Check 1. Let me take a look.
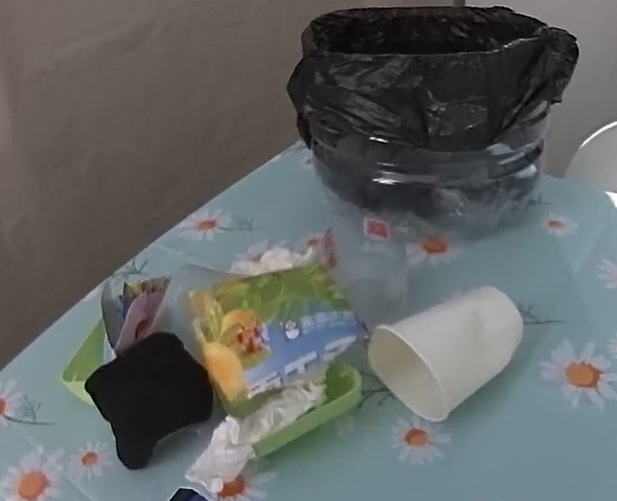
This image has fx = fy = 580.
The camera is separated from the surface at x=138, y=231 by 85.3cm.
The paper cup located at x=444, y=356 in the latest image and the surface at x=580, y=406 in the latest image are 11.2cm apart.
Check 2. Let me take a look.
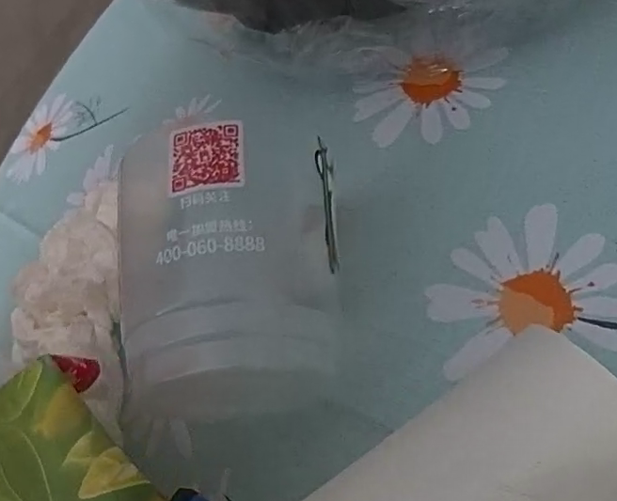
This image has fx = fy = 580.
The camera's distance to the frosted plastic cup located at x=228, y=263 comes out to 13.9cm.
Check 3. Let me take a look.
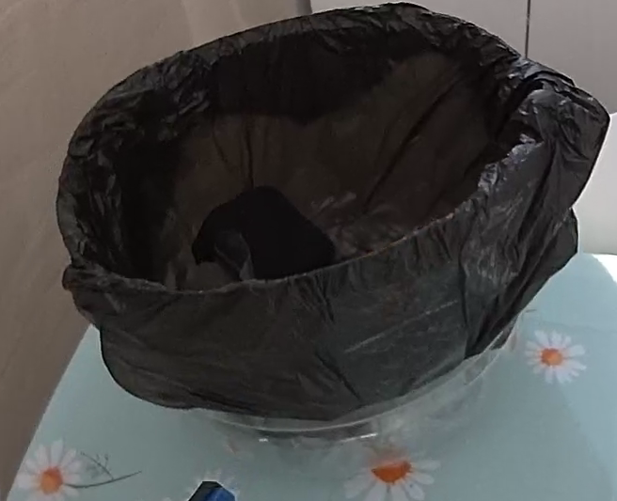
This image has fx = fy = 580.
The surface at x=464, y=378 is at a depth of 26.4cm.
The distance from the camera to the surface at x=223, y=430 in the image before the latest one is 18.8cm.
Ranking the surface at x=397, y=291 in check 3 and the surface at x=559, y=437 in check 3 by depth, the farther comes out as the surface at x=559, y=437 in check 3.
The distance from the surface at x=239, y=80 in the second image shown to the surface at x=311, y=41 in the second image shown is 5.7cm.
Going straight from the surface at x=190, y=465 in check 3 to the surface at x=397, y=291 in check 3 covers 22.9cm.
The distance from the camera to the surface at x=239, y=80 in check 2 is 26.1cm.
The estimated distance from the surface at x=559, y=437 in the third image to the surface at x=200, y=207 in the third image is 28.0cm.
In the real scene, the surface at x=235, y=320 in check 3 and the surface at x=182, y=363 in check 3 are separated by 3.8cm, point to point.
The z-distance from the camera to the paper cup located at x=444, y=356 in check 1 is 34.5cm.
